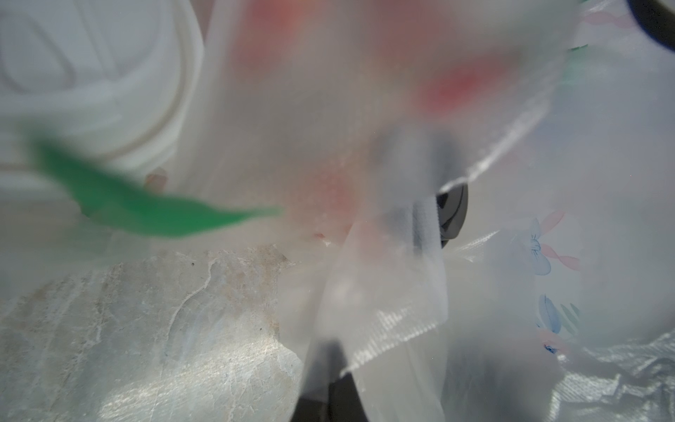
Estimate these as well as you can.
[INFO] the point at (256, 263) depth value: 255 millimetres
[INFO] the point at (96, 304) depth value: 183 millimetres
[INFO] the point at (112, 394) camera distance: 184 millimetres
